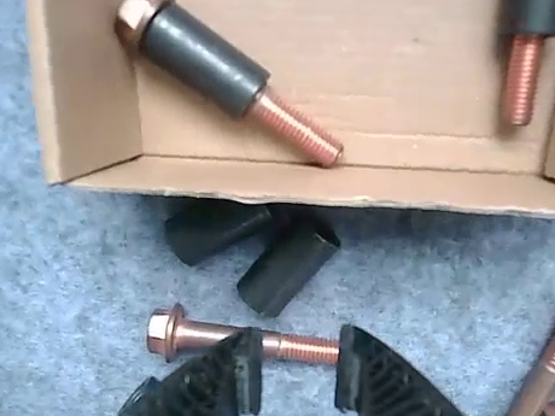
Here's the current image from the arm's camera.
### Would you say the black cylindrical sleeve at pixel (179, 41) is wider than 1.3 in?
no

